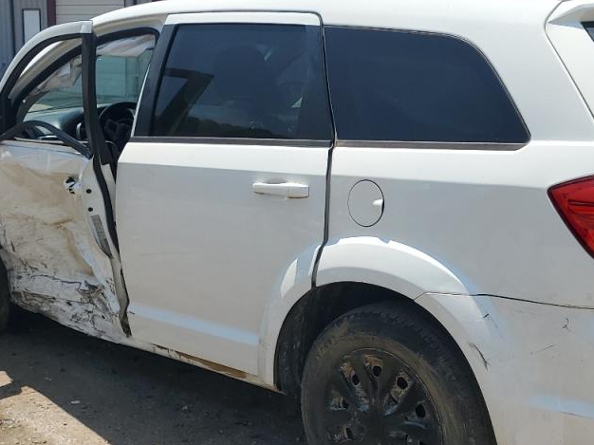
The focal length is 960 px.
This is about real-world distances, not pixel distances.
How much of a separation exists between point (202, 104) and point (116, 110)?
3.71 ft

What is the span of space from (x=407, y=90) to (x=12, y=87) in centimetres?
260

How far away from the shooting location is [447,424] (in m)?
3.08

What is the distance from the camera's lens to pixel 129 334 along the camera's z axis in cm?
441

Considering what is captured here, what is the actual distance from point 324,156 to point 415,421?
0.99m

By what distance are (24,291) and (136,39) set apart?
1620 mm

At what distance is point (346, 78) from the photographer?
3.50 meters

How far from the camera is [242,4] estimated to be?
3977mm

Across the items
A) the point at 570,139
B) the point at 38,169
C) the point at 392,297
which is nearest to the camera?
the point at 570,139

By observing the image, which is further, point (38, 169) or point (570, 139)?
point (38, 169)

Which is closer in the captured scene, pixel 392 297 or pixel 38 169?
pixel 392 297

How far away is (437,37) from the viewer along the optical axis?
3.25 m

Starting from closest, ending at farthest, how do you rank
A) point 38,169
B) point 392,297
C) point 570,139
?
point 570,139 → point 392,297 → point 38,169

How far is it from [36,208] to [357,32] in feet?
6.95

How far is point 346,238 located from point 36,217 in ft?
7.02

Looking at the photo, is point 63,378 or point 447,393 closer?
point 447,393

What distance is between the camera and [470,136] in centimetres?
309

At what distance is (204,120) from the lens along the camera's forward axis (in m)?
3.97

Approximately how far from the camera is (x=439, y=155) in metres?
3.12

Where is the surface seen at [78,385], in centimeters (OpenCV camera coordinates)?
(-110, 83, 493)

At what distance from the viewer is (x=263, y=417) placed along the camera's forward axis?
450cm

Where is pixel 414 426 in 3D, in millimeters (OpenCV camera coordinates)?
(396, 689, 3223)

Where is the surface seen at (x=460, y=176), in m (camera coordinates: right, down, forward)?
(0.52, -0.14, 3.02)
